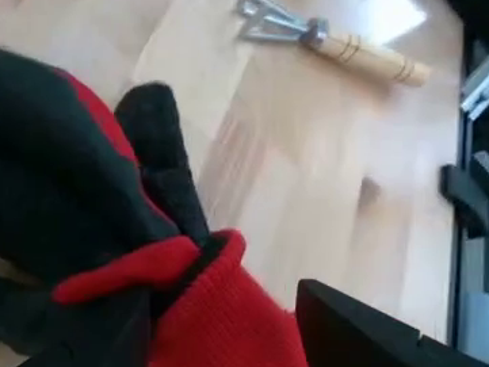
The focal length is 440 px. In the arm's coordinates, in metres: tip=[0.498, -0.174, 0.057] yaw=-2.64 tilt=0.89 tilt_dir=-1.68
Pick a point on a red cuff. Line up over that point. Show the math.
Red cuff: pixel (209, 309)
Going straight down, the gripper lands at: (220, 296)
Gap right in the image ≈ -0.011 m
Gap up in the image ≈ -0.006 m
Image right, in the arm's axes = (cos(yaw), sin(yaw)) = (cos(-2.64), sin(-2.64)) = (-0.877, -0.481)
Image up, in the arm's axes = (-sin(yaw), cos(yaw)) = (0.481, -0.877)
Move = gap right * image right + gap up * image up = -0.011 * (-0.877, -0.481) + (-0.006) * (0.481, -0.877) = (0.007, 0.011) m
Goal = tip + move = (0.498, -0.174) + (0.007, 0.011) = (0.505, -0.163) m
Length of the move = sqrt(0.007^2 + 0.011^2) = 0.013 m
Lined up before moving (within 0.02 m)? 0.013 < 0.02, so yes
